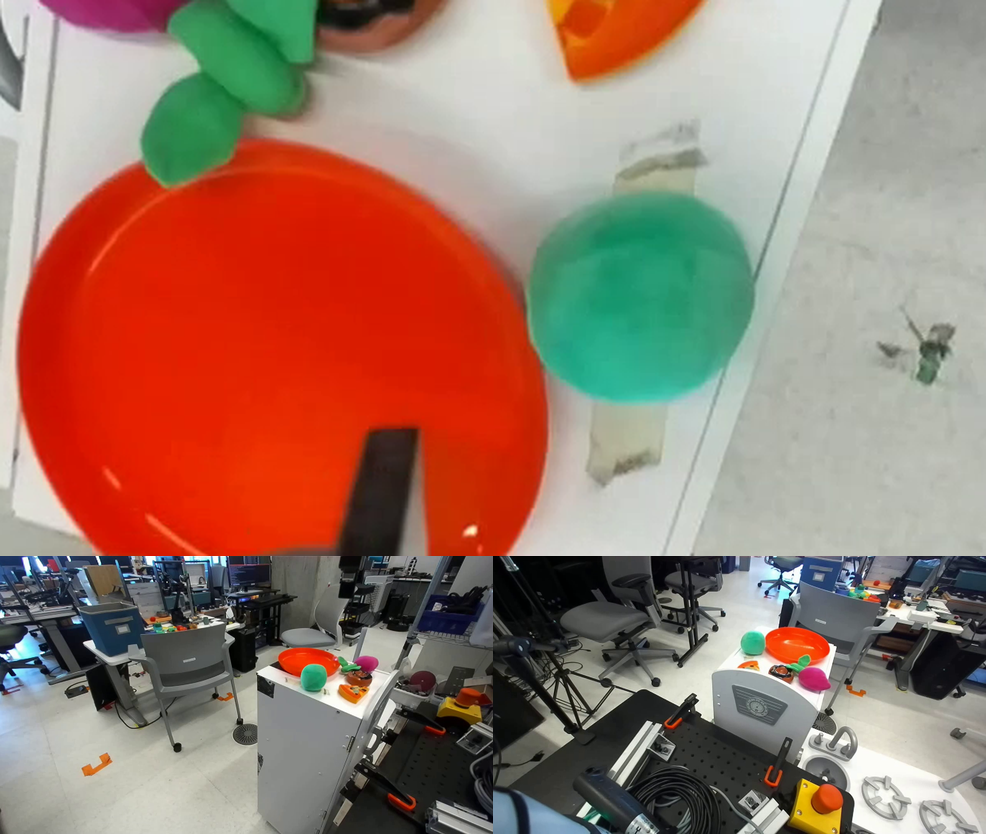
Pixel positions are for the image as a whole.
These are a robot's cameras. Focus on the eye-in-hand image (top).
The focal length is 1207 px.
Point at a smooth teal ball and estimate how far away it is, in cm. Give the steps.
Pixel: (644, 297)
Endpoints: (527, 298), (754, 298)
Span in pixels = 754 - 527 = 227 px
Actual span ≈ 6.6 cm
Depth = focal length * actual span / span in pixels = 1207 * 6.6 / 227 = 35.1 cm
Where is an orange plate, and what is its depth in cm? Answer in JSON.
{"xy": [277, 339], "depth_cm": 41.5}
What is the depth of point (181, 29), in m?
0.36
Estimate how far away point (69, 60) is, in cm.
39.6
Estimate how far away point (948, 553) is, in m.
1.33
